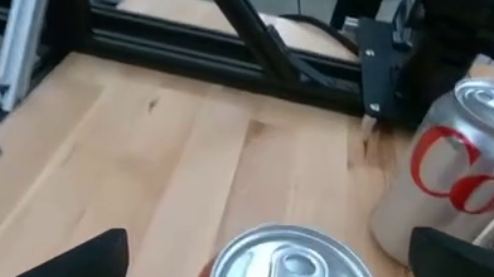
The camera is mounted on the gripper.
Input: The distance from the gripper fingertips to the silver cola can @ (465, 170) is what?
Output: Something like 0.159 m.
